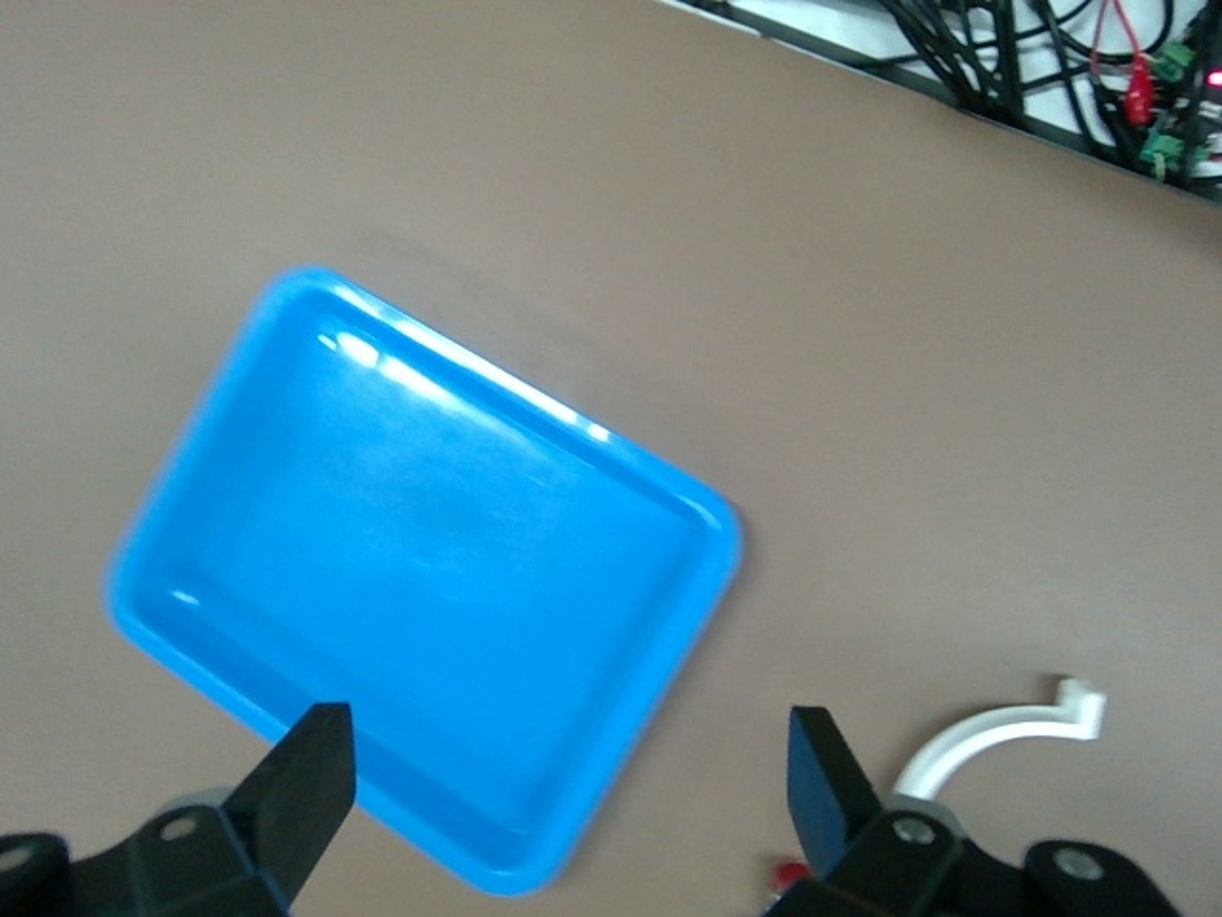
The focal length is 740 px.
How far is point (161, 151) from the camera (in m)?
0.50
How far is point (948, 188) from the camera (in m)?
0.43
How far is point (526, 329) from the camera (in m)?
0.46
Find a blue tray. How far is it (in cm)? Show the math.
Pixel: (289, 499)
Opposite edges: (181, 444), (648, 720)
Size in pixels = √((648 - 181)² + (720 - 444)²) = 542 px
Actual size ≈ 33.1 cm
Distance from the camera = focal length · actual size / size in pixels = 740 · 33.1 / 542 = 45.2 cm
